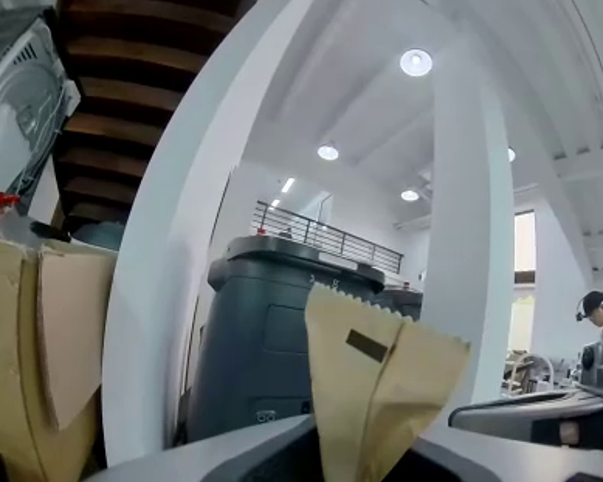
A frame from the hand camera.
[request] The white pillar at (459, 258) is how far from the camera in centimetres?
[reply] 62.8
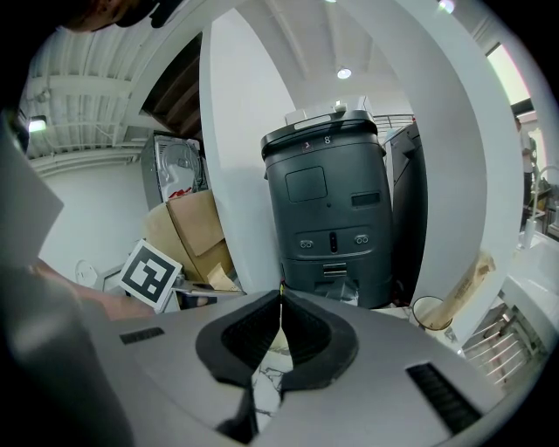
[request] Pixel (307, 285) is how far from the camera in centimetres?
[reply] 61.6
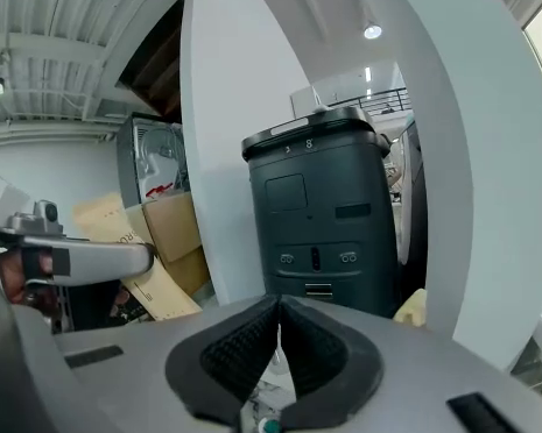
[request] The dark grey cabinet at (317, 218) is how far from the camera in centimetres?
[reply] 58.2
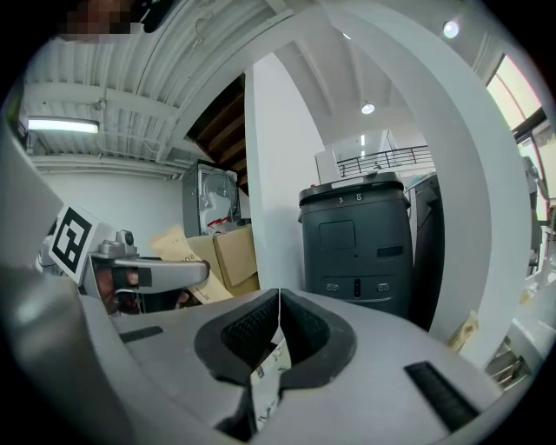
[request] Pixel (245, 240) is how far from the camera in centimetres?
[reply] 68.9
